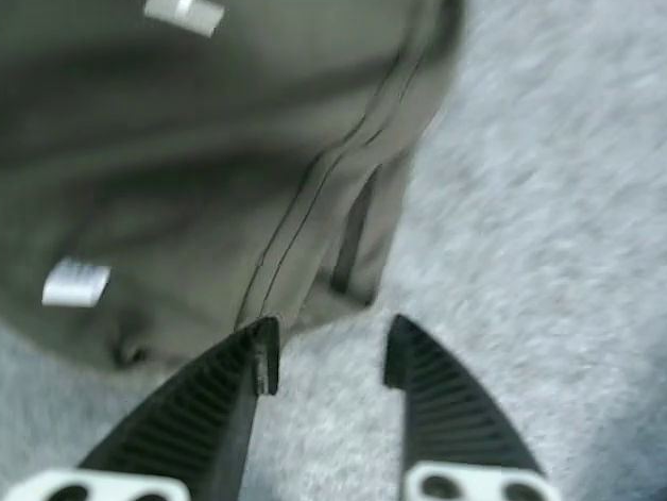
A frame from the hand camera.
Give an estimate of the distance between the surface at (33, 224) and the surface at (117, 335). About 46 millimeters.
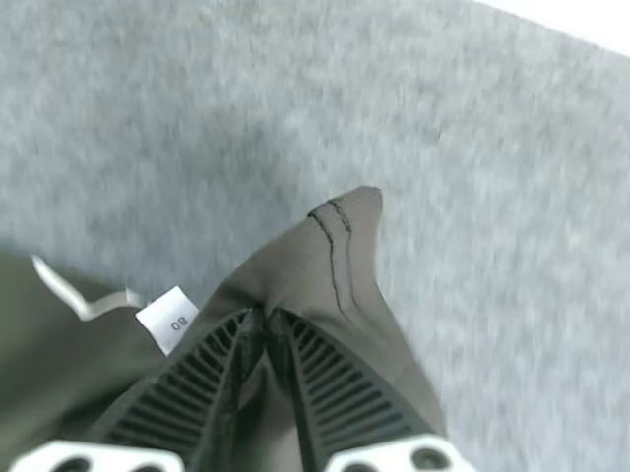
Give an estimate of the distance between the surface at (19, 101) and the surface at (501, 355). About 265 millimeters.
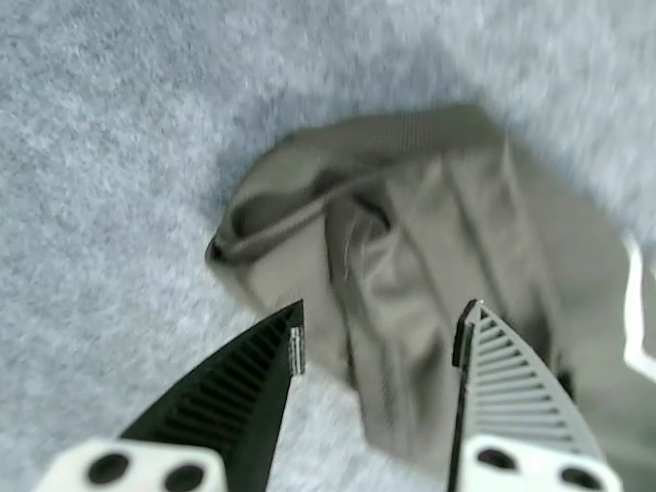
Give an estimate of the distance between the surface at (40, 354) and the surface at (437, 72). About 194 millimeters.
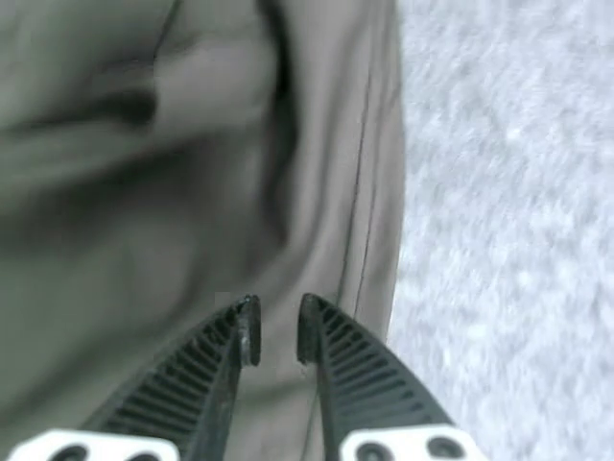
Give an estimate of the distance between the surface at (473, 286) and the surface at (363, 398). About 83 millimeters.
